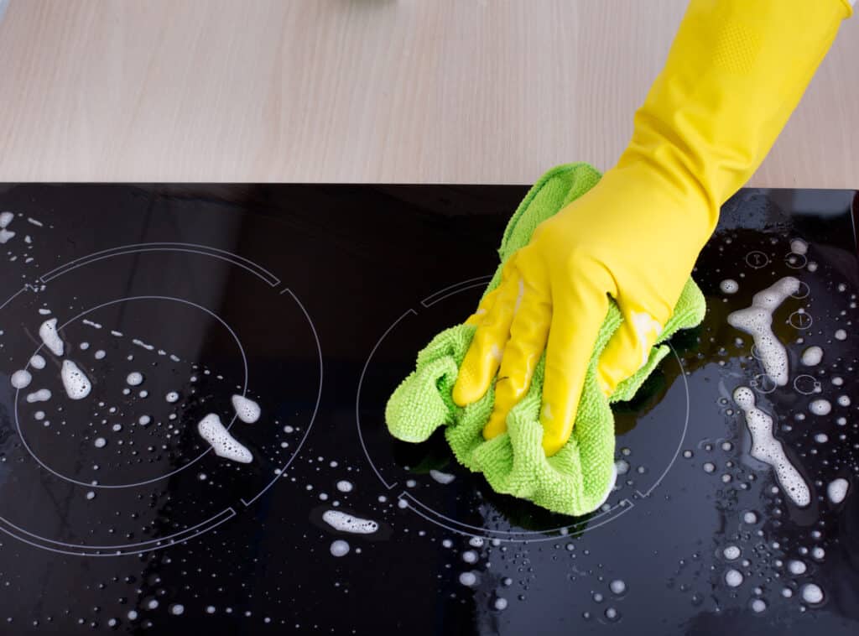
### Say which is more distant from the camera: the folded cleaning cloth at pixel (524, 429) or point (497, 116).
point (497, 116)

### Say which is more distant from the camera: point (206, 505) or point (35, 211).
point (35, 211)

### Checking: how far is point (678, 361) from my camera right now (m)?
0.833 metres

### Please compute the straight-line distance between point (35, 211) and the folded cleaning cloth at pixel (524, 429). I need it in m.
0.429 metres

